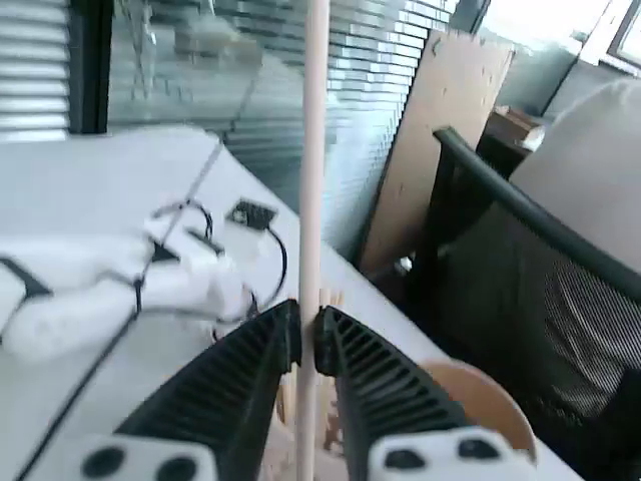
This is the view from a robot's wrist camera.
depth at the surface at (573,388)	25 inches
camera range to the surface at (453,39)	42 inches
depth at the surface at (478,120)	52 inches
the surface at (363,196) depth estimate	50 inches
